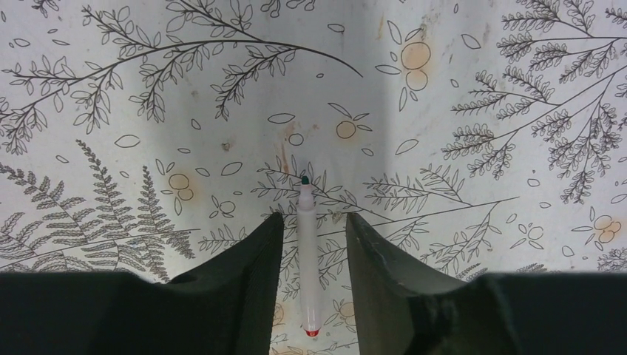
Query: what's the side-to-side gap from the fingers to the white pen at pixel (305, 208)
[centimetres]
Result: The left-right offset of the white pen at pixel (305, 208) with respect to the end effector is 0.4 cm left.
